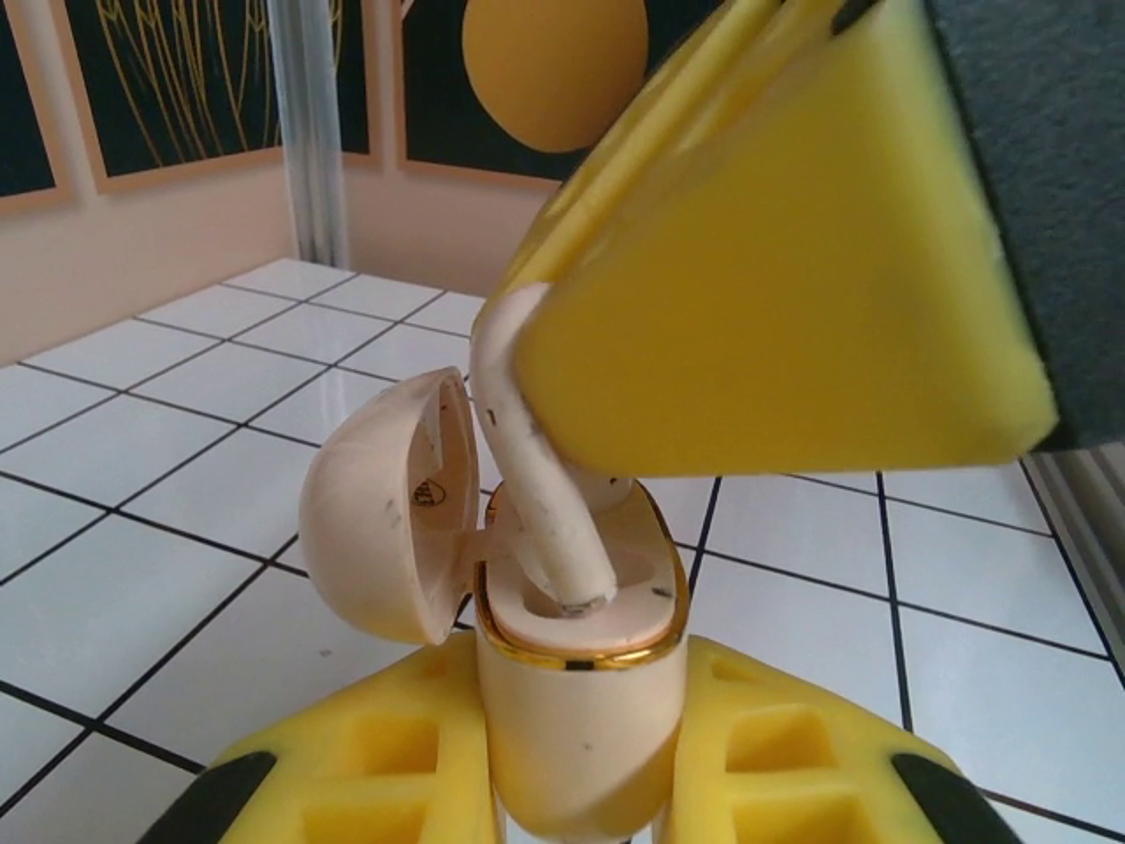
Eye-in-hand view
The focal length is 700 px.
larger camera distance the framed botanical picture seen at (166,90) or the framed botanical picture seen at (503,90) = The framed botanical picture seen at (503,90).
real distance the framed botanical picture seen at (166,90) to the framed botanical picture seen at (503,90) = 289 millimetres.
